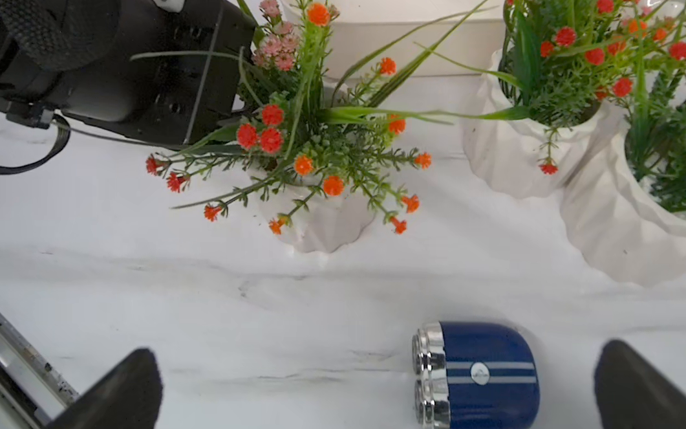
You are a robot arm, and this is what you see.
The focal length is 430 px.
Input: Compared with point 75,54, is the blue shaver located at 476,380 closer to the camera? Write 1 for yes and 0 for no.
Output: 0
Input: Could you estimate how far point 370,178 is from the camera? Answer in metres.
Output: Roughly 0.224m.
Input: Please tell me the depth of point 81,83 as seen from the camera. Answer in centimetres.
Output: Roughly 16.0cm.
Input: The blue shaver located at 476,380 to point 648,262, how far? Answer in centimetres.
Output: Roughly 13.2cm.
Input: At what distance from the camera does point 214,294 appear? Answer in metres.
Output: Roughly 0.324m.
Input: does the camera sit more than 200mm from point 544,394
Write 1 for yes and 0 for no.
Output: 1
